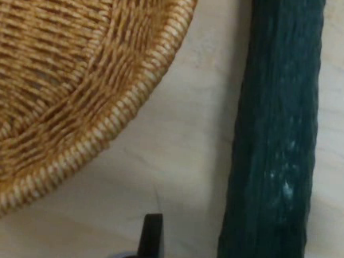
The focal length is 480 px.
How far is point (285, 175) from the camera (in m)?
0.216
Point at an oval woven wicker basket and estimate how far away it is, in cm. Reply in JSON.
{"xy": [39, 100], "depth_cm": 24.4}
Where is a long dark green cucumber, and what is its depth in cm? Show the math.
Position in the image: (276, 139)
Opposite edges: (234, 134), (314, 146)
Apparent size = √((314 - 234)² + (146 - 134)²) = 81 px
True size ≈ 3.8 cm
Distance from the camera = focal length × true size / apparent size = 480 × 3.8 / 81 = 22.5 cm
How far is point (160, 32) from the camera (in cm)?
18.2
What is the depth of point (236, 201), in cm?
22.1
